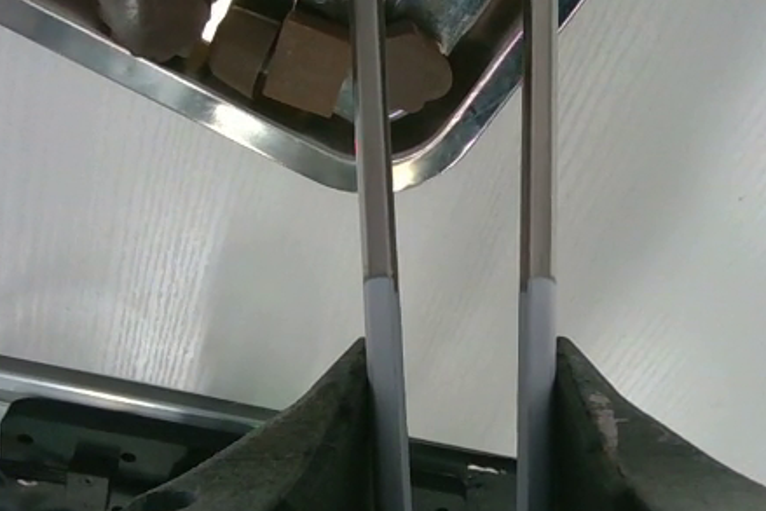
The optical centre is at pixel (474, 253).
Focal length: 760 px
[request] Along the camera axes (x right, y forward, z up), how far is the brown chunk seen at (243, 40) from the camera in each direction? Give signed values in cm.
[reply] -6.2, 20.1, 5.7
